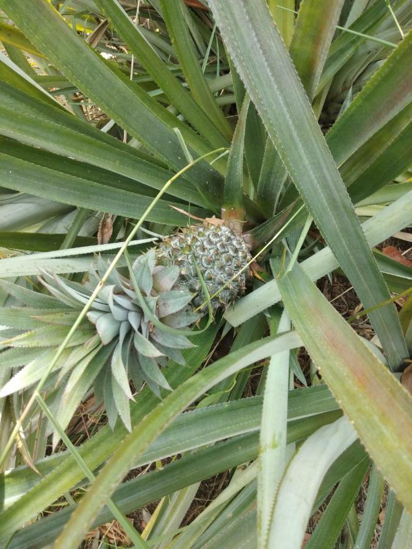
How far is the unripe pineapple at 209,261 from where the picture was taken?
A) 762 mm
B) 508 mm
B) 508 mm
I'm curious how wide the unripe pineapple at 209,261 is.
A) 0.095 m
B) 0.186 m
A) 0.095 m
